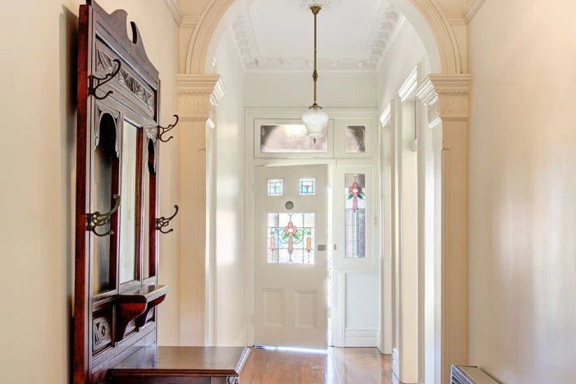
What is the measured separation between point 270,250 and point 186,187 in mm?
3603

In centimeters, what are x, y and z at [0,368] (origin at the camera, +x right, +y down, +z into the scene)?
(-63, 39, 126)

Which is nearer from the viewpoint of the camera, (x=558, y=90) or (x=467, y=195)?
(x=558, y=90)

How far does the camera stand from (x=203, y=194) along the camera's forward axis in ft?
10.6

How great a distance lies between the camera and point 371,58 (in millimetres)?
6315

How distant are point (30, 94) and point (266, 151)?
210 inches

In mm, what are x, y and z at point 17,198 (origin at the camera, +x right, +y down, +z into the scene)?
(-629, 17, 1357)

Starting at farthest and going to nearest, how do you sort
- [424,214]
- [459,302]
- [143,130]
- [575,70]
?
[424,214] > [459,302] > [143,130] > [575,70]

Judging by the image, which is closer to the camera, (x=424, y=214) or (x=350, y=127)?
(x=424, y=214)

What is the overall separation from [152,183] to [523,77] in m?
1.63

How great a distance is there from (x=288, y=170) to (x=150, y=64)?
4.33 metres

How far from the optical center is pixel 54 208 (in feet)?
5.16

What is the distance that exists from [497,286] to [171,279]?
5.32 feet

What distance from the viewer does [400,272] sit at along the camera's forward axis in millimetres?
5084

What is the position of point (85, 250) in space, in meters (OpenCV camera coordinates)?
(-0.58, 0.17, 1.66)

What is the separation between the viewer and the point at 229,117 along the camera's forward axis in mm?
5417

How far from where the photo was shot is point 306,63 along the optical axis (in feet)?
21.4

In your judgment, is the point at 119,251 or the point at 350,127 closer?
the point at 119,251

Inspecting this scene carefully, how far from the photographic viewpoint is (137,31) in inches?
87.1

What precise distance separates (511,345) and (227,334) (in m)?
3.23

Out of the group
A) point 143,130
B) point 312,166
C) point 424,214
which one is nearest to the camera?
point 143,130

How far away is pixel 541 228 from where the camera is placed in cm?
221

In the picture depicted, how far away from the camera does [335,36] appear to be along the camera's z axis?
5.69 m
